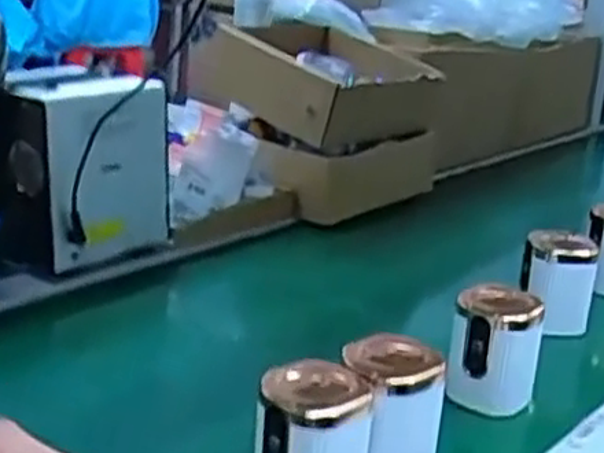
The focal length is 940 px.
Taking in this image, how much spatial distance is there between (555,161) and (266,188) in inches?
25.51

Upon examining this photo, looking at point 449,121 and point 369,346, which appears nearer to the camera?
point 369,346

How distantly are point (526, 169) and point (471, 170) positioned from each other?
202 mm

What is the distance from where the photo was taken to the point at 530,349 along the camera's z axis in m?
0.605

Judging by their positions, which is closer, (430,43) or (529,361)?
(529,361)

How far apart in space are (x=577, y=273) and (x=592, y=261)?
0.016 metres

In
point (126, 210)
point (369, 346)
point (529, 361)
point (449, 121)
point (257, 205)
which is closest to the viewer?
point (369, 346)

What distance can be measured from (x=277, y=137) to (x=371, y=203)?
0.121 meters

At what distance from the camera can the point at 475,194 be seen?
1.261 metres

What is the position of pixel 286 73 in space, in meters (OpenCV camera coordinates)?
(-0.015, -0.150, 0.926)

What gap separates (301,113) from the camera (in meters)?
0.941

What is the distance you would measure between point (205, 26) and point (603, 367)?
0.703 m

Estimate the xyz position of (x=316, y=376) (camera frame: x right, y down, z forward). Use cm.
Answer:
(0.8, 8.0, 49.9)

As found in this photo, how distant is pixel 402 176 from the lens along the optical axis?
1075 mm

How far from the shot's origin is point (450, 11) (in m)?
1.252

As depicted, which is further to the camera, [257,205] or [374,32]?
[374,32]

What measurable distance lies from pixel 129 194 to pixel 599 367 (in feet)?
1.460

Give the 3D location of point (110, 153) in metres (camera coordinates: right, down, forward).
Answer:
(-0.153, -0.059, 0.765)

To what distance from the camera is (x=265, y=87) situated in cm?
93.8

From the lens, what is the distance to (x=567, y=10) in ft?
5.043

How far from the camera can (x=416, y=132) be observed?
1.065 meters

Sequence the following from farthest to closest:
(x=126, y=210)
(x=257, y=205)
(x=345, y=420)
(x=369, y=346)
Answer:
(x=257, y=205)
(x=126, y=210)
(x=369, y=346)
(x=345, y=420)

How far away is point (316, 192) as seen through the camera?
946mm
